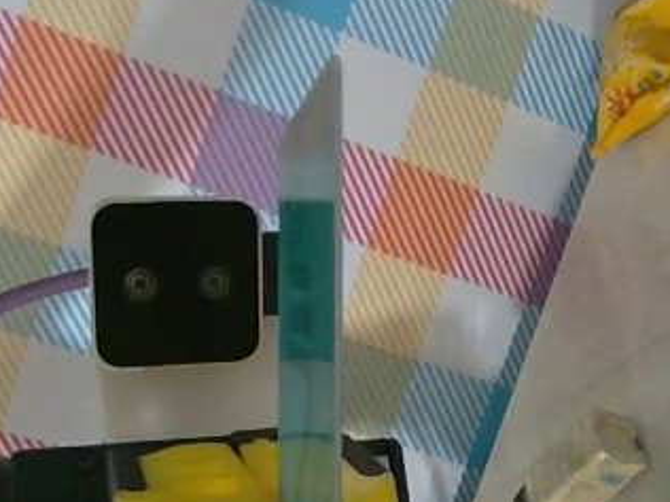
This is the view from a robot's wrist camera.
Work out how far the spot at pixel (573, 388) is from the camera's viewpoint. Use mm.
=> 673 mm.
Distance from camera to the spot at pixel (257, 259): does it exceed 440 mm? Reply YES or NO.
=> NO.
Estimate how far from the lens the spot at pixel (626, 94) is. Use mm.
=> 671 mm.
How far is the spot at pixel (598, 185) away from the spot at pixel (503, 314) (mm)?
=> 161 mm.
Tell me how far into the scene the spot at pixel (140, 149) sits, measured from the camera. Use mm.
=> 735 mm.
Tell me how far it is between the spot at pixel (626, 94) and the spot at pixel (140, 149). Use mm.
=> 408 mm.
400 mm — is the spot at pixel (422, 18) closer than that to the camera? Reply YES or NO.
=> NO.
